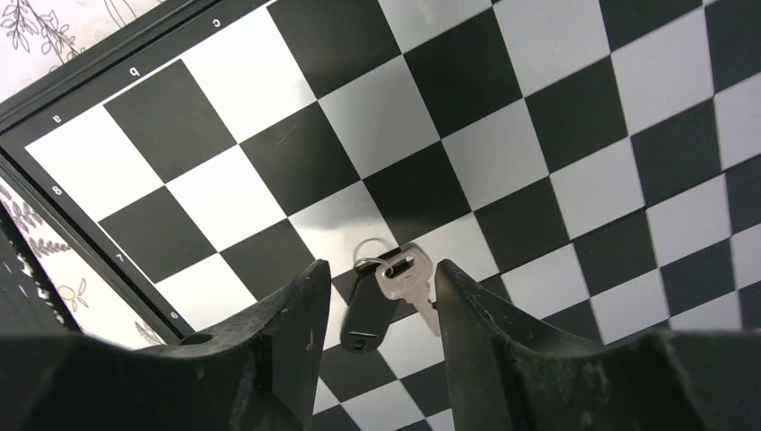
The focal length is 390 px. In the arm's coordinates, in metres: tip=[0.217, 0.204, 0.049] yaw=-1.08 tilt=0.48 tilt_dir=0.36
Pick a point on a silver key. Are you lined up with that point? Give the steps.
Silver key: at (403, 286)
Where the gripper would land: (379, 240)
Error right in the image ≈ 0.010 m
Error up in the image ≈ -0.021 m
Image right, in the arm's axes = (cos(yaw), sin(yaw)) = (cos(-1.08), sin(-1.08)) = (0.471, -0.882)
Image up, in the arm's axes = (-sin(yaw), cos(yaw)) = (0.882, 0.471)
Move = error right × image right + error up × image up = 0.010 × (0.471, -0.882) + (-0.021) × (0.882, 0.471) = (-0.014, -0.019) m
Goal = tip + move = (0.217, 0.204) + (-0.014, -0.019) = (0.203, 0.185) m
Distance to move = √((-0.014)² + (-0.019)²) = 0.024 m
Lined up (within 0.02 m)? 0.024 ≥ 0.02, so no
